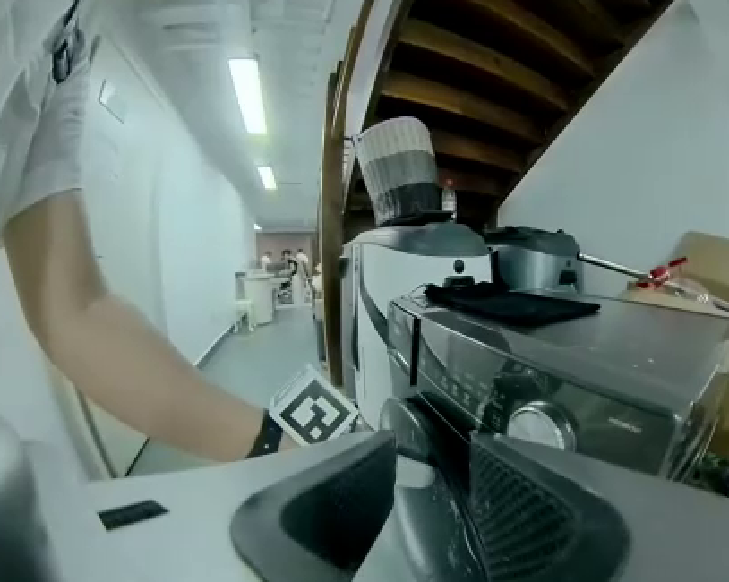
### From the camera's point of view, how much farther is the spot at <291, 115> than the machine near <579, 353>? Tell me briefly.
The spot at <291, 115> is 97.9 inches farther back.

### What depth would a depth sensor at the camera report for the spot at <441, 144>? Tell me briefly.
Close to 59.5 inches.

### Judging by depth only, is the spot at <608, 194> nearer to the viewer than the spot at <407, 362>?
Nope

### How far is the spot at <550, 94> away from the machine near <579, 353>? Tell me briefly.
About 70.8 inches, straight-line.

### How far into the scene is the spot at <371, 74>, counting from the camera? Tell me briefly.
Looks like 45.2 inches.

